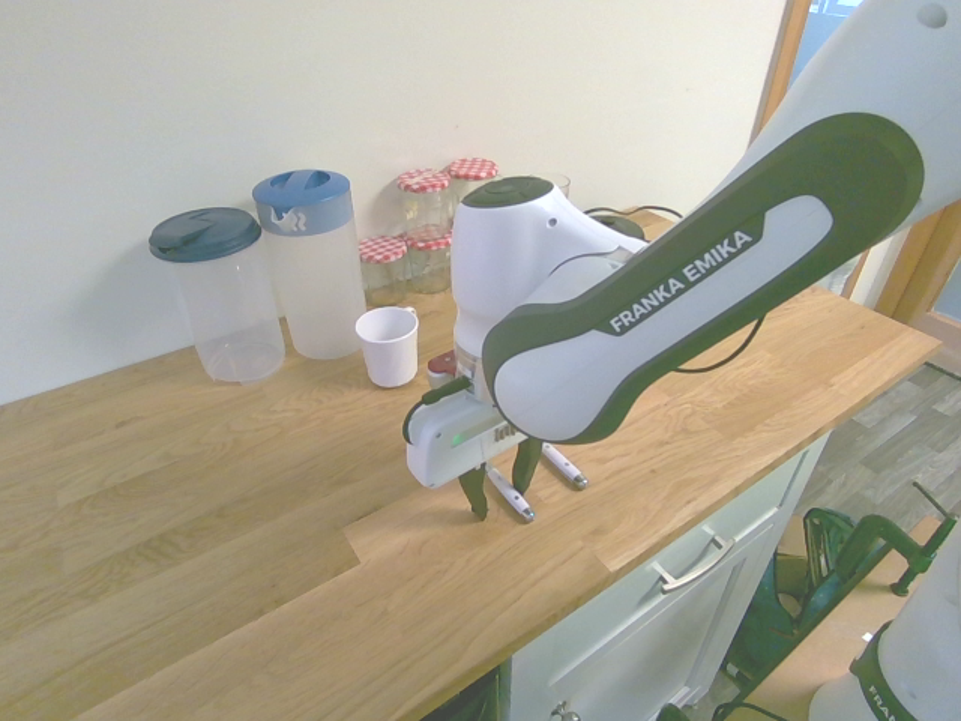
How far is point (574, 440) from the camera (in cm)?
36.1
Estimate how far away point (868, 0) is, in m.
0.271
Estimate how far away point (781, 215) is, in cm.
26.4
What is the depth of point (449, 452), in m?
0.511
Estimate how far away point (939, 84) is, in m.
0.240
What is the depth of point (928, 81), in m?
0.241
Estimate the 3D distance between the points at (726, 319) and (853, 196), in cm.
7.5
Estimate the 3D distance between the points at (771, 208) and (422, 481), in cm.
35.4
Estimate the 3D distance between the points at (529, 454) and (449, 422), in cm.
14.5
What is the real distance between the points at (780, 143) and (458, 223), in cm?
22.4
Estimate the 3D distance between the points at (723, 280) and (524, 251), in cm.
16.2
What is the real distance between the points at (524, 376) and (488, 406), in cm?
16.8
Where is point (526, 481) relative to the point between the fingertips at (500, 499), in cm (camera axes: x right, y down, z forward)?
2.8, -2.0, 0.0
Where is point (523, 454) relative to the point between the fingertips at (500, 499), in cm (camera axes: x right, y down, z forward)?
2.3, -5.1, -1.7
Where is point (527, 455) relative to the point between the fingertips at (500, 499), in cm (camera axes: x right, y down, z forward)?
2.7, -5.1, -2.3
